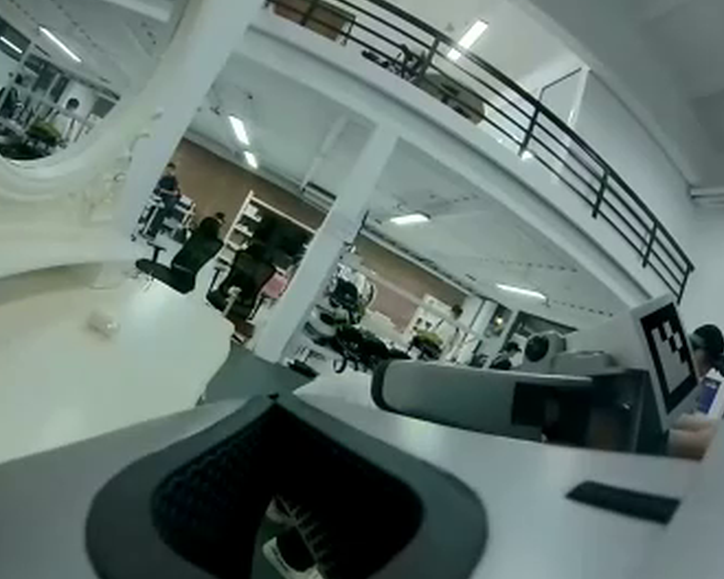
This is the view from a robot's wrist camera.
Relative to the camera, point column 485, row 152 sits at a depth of 3081 millimetres.
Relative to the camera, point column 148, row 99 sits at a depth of 531 millimetres.
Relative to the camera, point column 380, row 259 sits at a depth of 4899 millimetres.
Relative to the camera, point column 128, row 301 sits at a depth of 595 millimetres.
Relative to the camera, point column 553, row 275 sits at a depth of 4706 millimetres.
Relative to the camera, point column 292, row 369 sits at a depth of 3289 millimetres.
